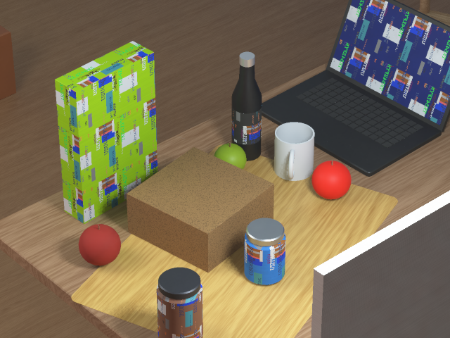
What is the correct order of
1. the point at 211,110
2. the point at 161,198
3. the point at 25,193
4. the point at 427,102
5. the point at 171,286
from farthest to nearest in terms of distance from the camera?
the point at 211,110 → the point at 25,193 → the point at 427,102 → the point at 161,198 → the point at 171,286

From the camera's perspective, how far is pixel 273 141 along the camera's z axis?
3.300m

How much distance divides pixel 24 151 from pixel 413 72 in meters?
1.584

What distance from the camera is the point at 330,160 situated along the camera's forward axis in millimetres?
3125

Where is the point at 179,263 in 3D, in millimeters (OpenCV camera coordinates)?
(-84, 175, 2972)

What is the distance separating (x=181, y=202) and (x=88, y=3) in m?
2.431

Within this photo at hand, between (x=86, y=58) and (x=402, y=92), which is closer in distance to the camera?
(x=402, y=92)

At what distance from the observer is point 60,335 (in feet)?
12.931

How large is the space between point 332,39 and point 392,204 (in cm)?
204.2

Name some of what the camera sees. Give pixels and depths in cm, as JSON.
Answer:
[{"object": "laptop", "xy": [375, 87], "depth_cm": 341.8}, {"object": "jar", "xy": [264, 251], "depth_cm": 286.6}]

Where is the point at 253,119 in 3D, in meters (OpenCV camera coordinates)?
(0.057, -0.099, 3.186)

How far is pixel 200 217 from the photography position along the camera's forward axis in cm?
293.5

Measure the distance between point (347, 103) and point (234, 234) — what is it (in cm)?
55.1

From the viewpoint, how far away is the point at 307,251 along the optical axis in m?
2.999

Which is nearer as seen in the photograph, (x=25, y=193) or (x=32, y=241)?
(x=32, y=241)

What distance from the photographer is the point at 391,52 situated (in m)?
3.385

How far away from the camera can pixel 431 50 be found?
10.883ft

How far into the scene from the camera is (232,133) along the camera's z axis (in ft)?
10.589
